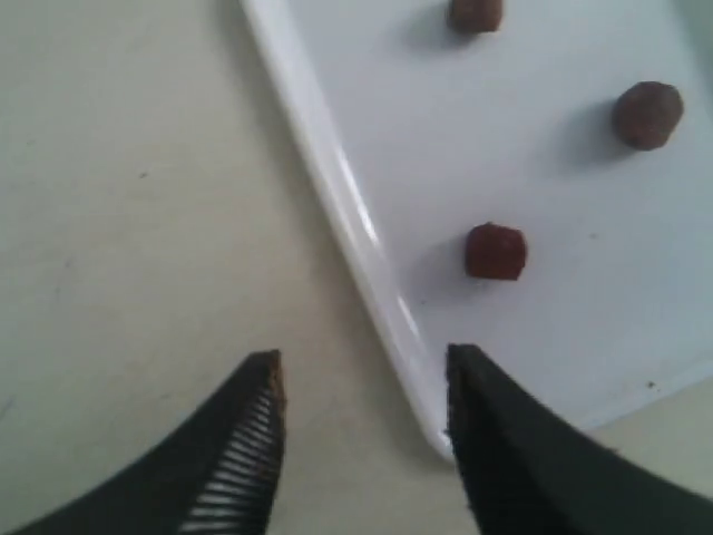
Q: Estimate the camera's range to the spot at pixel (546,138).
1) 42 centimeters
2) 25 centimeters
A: 2) 25 centimeters
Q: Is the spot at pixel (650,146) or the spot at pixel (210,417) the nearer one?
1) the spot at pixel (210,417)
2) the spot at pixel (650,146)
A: 1) the spot at pixel (210,417)
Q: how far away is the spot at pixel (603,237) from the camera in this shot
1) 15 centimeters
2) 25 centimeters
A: 2) 25 centimeters
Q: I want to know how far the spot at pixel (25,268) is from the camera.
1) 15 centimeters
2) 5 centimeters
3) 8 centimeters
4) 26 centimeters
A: 4) 26 centimeters
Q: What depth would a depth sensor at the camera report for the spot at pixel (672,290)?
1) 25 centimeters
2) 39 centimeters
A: 1) 25 centimeters
